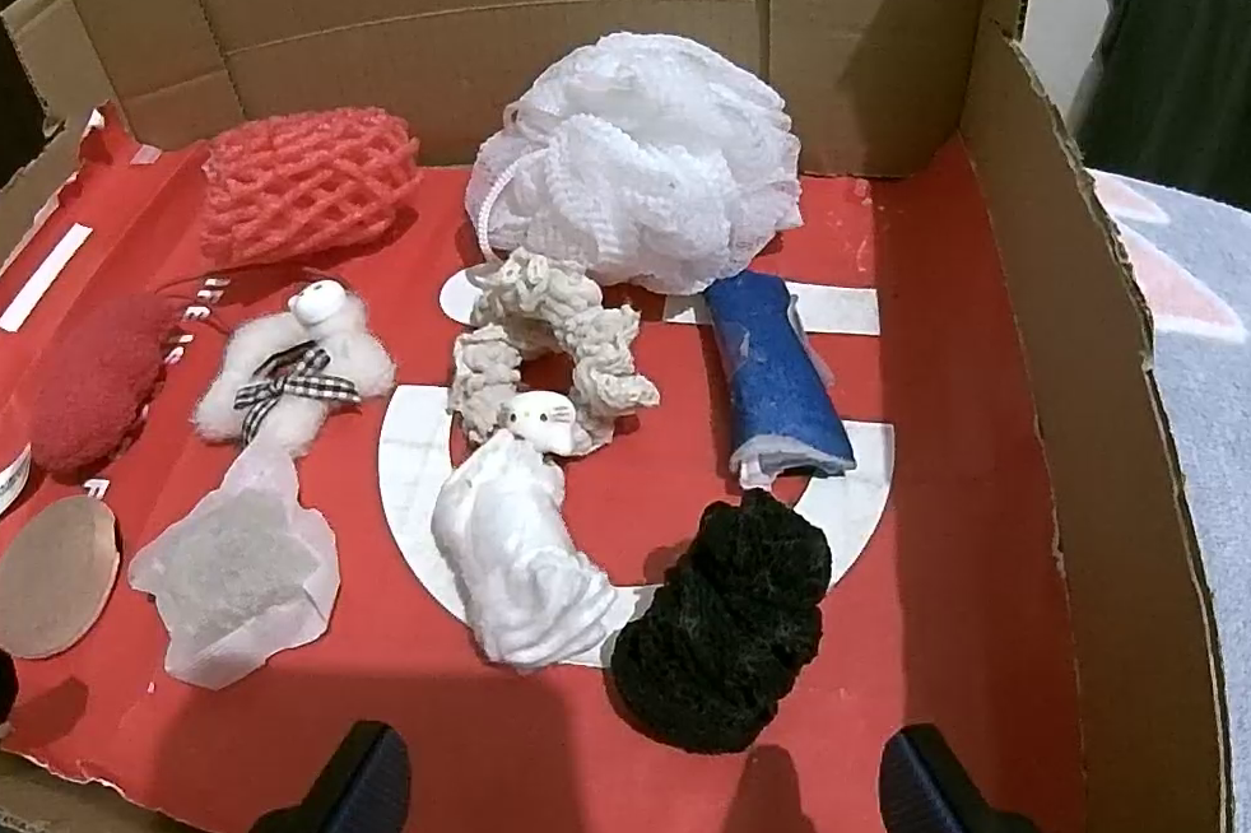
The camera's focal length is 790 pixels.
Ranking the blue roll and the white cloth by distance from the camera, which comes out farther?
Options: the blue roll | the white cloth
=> the blue roll
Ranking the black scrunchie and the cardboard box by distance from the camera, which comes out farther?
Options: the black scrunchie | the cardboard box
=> the black scrunchie
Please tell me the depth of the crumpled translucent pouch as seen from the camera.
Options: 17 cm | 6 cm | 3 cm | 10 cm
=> 17 cm
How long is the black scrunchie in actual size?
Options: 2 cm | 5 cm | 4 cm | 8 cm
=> 5 cm
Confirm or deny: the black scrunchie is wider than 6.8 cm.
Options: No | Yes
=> No
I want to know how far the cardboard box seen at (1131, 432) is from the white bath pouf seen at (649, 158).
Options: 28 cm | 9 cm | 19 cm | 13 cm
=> 13 cm
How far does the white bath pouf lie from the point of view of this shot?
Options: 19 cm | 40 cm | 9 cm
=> 19 cm
